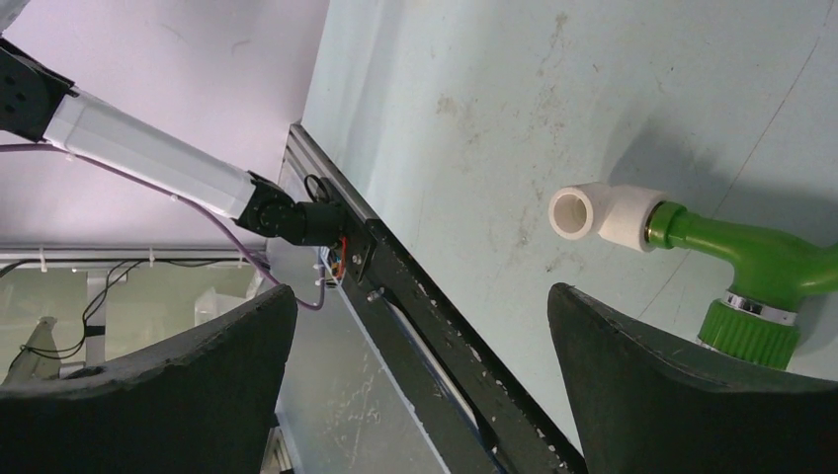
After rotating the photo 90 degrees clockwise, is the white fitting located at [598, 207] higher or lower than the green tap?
higher
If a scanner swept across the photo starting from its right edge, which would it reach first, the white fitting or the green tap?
the green tap
